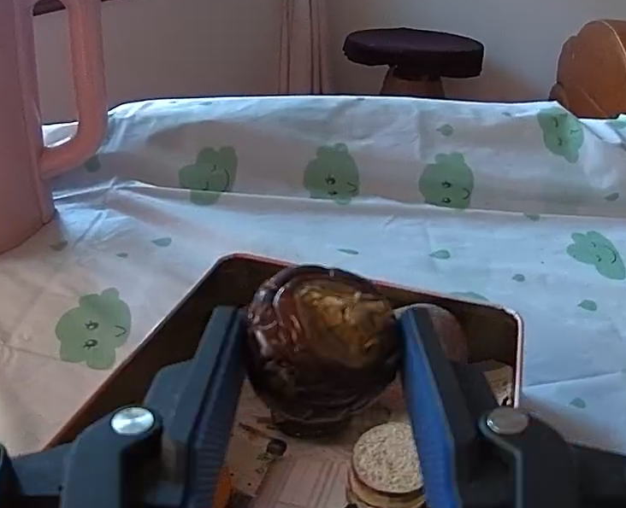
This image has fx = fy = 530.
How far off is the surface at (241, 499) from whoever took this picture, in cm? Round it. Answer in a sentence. The camera sees the surface at (241, 499) at a depth of 19 cm.
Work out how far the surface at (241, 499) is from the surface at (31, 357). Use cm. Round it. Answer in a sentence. The vector from the surface at (241, 499) to the surface at (31, 357) has a length of 14 cm.
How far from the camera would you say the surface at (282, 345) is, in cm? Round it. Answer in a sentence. From the viewpoint of this photo, the surface at (282, 345) is 11 cm away.
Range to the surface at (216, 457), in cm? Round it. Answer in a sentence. From the viewpoint of this photo, the surface at (216, 457) is 9 cm away.
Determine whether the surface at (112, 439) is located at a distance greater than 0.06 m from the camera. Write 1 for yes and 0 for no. 1
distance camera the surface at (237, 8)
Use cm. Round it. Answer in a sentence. From the viewpoint of this photo, the surface at (237, 8) is 188 cm away.
